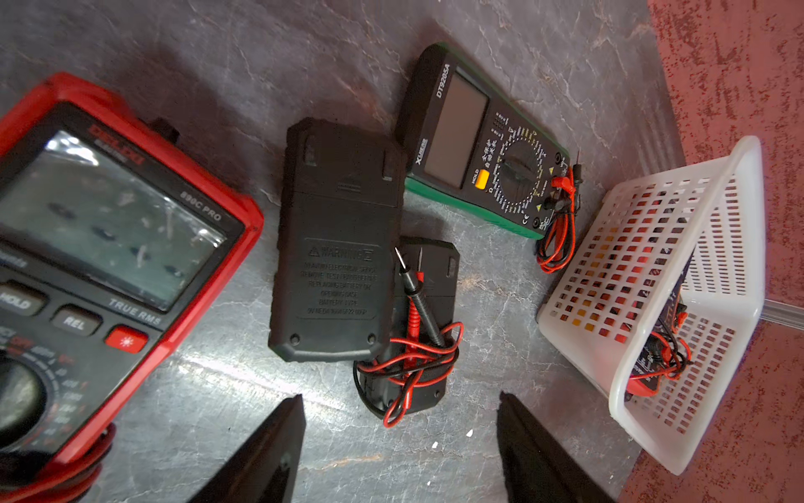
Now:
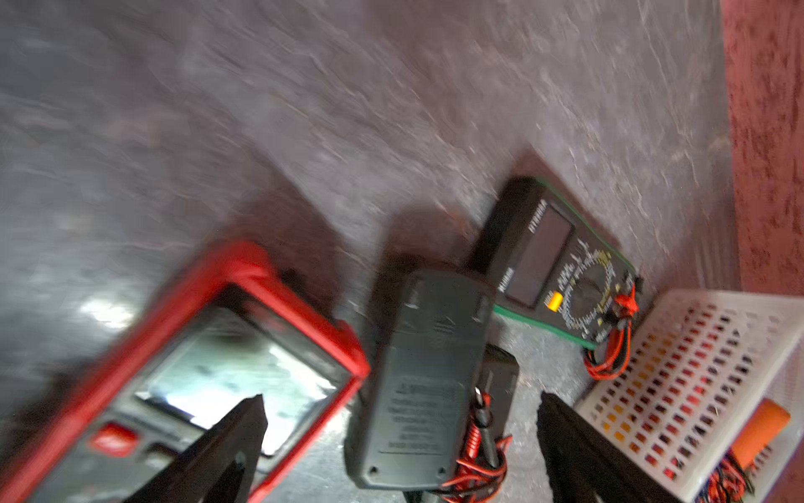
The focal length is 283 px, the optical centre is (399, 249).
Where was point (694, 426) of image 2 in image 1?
[639, 291]
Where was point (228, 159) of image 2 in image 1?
[78, 19]
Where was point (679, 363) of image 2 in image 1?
[624, 243]
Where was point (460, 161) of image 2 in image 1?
[357, 34]
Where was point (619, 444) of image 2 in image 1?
[575, 330]
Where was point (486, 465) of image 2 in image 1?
[431, 343]
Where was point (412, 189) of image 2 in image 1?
[308, 64]
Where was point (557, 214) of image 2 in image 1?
[468, 83]
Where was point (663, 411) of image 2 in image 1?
[613, 288]
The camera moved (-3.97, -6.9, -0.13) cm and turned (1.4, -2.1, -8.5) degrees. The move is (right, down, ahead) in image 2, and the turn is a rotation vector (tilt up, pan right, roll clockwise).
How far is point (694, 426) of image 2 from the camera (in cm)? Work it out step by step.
Match in image 1: (639, 291)
Lens distortion: small, but non-square pixels can throw off triangulation
Depth ≈ 24.0 cm
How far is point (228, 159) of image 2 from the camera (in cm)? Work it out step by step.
Match in image 1: (78, 19)
Lens distortion: small, but non-square pixels can throw off triangulation
Depth ≈ 12.8 cm
